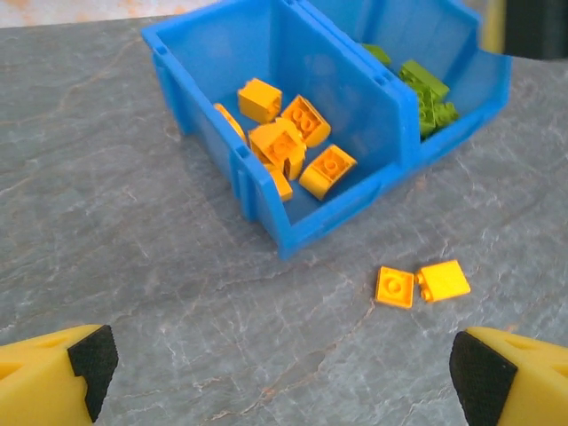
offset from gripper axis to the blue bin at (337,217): Right: 4.8 cm / down: 7.0 cm.
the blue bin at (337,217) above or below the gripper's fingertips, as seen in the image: Above.
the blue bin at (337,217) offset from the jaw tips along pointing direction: 21.6 cm.
